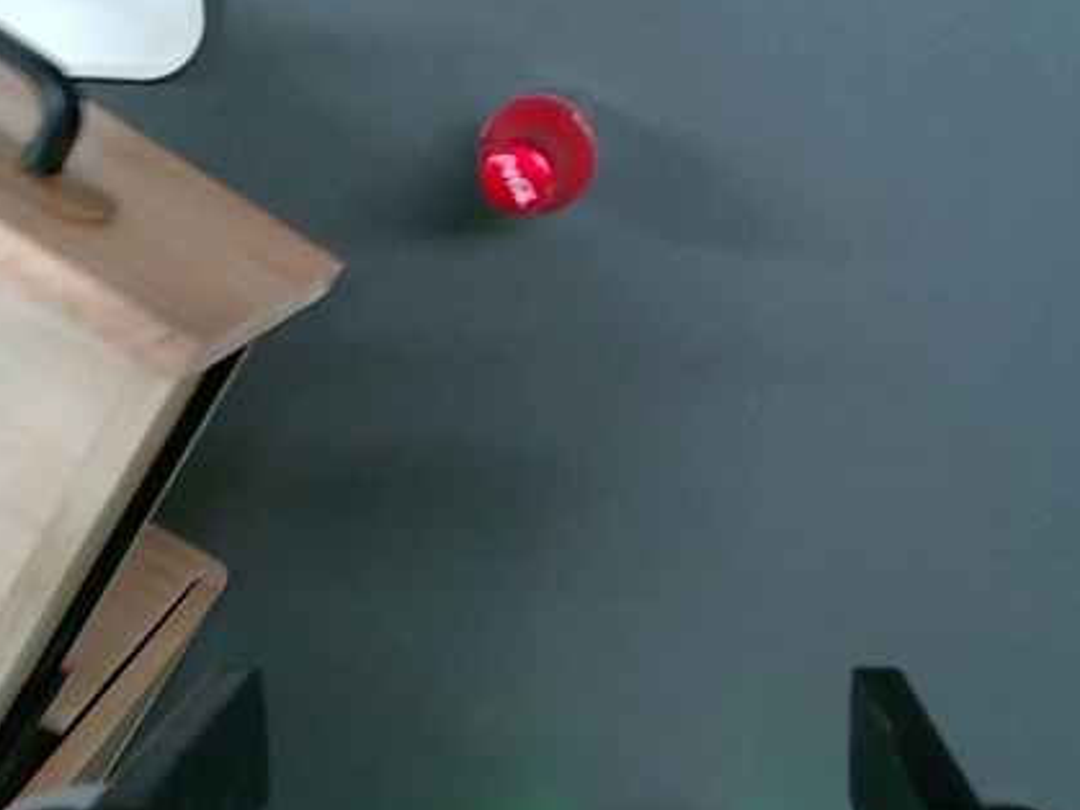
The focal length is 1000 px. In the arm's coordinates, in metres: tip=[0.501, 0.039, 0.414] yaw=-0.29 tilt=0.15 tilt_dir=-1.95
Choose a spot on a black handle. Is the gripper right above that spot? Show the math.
Black handle: pixel (45, 156)
Spot straight below the gripper: (604, 231)
Offset right in the image: about -0.156 m
Offset up in the image: about 0.071 m
Image right, in the arm's axes = (cos(yaw), sin(yaw)) = (cos(-0.29), sin(-0.29)) = (0.958, -0.286)
Image up, in the arm's axes = (-sin(yaw), cos(yaw)) = (0.286, 0.958)
Move = offset right * image right + offset up * image up = -0.156 * (0.958, -0.286) + 0.071 * (0.286, 0.958) = (-0.129, 0.113) m
Goal = tip + move = (0.501, 0.039) + (-0.129, 0.113) = (0.372, 0.152) m
Distance to move = sqrt((-0.129)^2 + 0.113^2) = 0.171 m
Lined up (within 0.02 m)? 0.171 >= 0.02, so no
